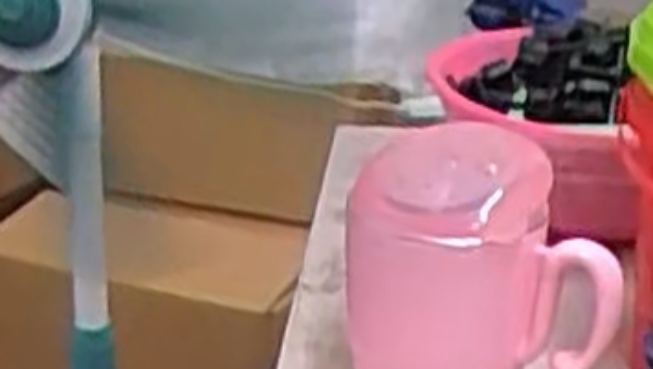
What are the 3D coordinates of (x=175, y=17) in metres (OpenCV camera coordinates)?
(-0.201, -0.222, 1.873)

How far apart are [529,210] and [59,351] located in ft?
4.048

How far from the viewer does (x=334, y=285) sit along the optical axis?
0.676 m

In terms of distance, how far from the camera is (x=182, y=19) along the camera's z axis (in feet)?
6.125

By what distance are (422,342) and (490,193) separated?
7.4 centimetres

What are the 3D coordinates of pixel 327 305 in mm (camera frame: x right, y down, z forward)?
(0, 57, 667)

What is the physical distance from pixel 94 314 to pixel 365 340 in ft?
2.169

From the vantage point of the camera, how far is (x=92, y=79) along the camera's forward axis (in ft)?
3.837

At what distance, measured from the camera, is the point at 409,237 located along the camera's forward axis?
540mm

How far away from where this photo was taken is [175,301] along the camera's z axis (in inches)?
65.69

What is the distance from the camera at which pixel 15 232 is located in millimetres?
1714

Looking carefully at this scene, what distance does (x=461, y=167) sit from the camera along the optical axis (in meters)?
0.540

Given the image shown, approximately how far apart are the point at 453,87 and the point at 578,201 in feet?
0.299

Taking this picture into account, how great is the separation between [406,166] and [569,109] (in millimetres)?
191

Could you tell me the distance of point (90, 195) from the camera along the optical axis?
48.26 inches

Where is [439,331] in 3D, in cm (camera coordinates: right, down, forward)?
(4.5, 5.9, 56.7)

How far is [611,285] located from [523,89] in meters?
0.207

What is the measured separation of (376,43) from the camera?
1.761 metres
